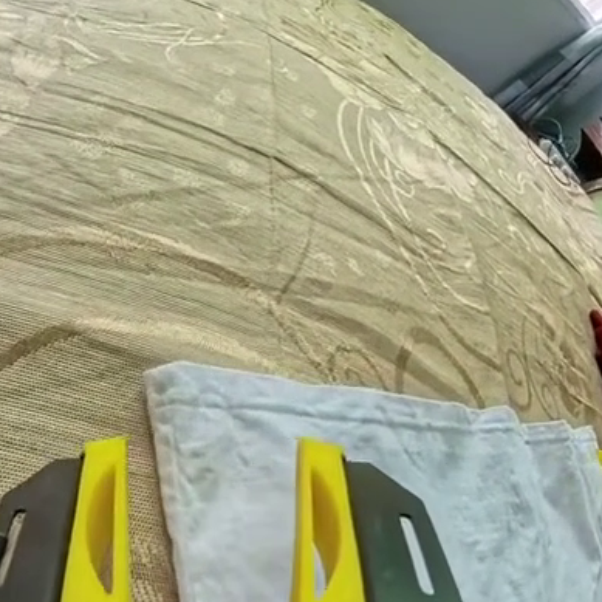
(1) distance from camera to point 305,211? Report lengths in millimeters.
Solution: 358 mm
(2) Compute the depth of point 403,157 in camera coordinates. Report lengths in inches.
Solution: 22.3 in
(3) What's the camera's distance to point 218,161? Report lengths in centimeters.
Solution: 33.0 cm
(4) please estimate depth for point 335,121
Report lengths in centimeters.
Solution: 50.0 cm
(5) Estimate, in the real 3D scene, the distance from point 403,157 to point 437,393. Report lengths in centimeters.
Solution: 34.6 cm
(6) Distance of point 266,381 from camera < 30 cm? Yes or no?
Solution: yes
